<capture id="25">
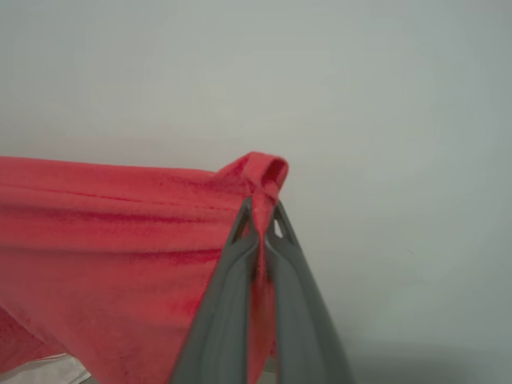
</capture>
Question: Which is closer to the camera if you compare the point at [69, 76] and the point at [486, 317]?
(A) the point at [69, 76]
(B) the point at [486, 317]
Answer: (A)

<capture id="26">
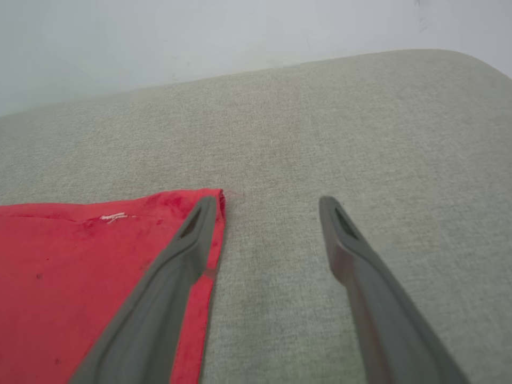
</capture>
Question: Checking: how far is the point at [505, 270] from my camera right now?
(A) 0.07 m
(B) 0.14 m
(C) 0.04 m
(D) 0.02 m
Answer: (B)

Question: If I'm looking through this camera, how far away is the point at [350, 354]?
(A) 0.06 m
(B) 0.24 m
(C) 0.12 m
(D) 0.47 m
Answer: (C)

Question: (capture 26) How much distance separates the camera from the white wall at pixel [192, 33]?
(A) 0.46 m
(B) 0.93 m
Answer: (A)

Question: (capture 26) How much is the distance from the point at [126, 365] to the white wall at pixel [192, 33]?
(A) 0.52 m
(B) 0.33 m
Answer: (A)

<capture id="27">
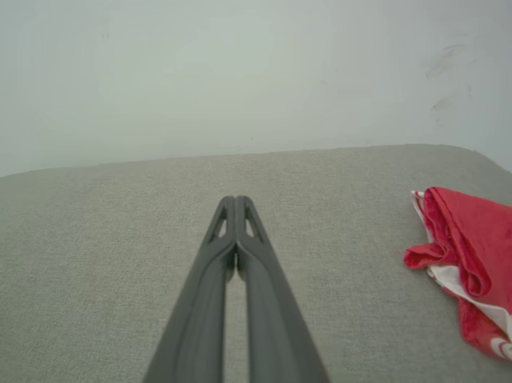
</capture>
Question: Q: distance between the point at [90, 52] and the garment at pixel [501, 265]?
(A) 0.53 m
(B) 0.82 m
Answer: (B)

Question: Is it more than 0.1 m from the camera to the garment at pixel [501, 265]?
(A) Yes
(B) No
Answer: (A)

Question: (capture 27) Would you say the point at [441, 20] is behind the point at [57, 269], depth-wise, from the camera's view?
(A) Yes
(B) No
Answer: (A)

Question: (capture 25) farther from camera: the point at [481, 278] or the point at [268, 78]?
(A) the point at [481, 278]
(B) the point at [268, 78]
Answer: (A)

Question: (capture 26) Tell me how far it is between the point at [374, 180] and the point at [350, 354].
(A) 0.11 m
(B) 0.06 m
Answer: (A)

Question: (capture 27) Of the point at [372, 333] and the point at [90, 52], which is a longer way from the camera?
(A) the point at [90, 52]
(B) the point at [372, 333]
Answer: (A)

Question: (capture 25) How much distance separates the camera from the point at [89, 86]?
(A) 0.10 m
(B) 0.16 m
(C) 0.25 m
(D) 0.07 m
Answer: (C)

